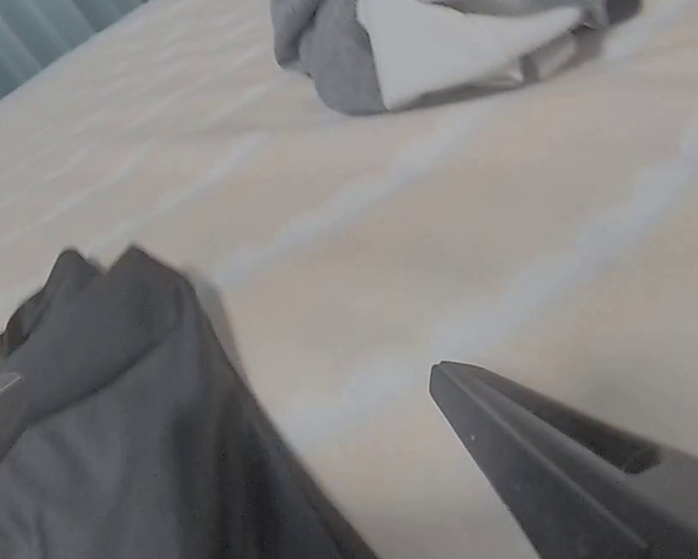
what depth is point (95, 22) at
Use centimetres. No need to be exact. Say it as you would aloud. Answer: One hundred one centimetres.
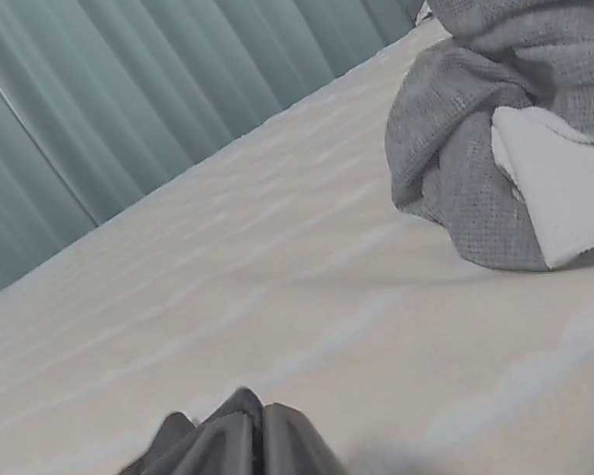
what depth is point (334, 392) at
Use centimetres. No need to be exact. Say it as you would aloud. Answer: Seventeen centimetres.
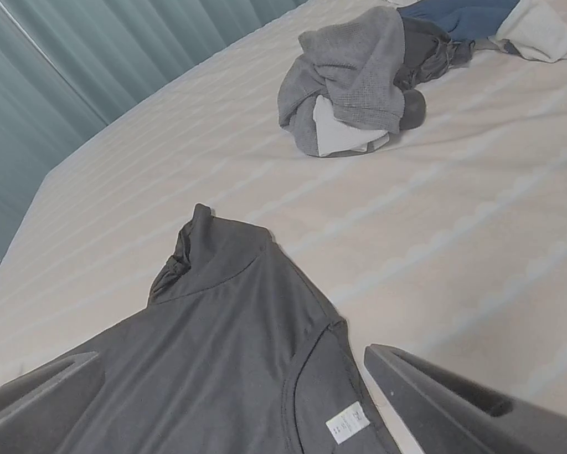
what depth is point (28, 29) at
Use centimetres. No need to be exact. Say it as you would aloud. Answer: Eighty-four centimetres.
